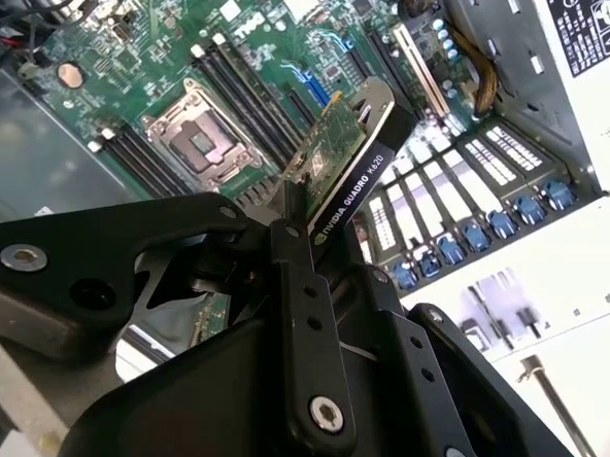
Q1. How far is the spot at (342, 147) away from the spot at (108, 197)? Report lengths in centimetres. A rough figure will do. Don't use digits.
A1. thirty-one centimetres

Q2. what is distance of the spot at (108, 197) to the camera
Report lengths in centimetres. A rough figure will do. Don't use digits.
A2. thirty-eight centimetres

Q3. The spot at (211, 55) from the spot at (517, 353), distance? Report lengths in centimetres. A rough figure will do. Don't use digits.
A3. fifty-five centimetres

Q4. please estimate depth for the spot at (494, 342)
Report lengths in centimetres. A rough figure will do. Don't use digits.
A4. fifty-five centimetres

